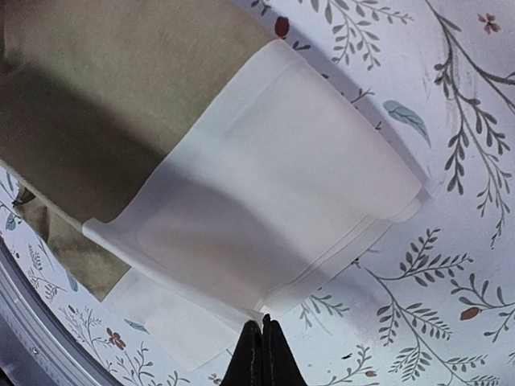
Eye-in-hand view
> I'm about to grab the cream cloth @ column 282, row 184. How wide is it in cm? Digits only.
8.6
